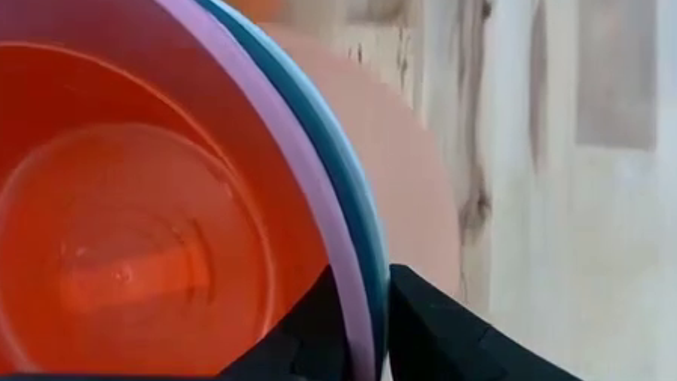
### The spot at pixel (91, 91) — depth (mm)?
134

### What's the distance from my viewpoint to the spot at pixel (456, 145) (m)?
0.259

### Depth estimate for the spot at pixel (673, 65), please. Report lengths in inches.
10.8

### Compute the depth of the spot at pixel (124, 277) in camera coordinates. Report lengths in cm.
14.8

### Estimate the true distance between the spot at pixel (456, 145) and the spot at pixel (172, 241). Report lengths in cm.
16.4

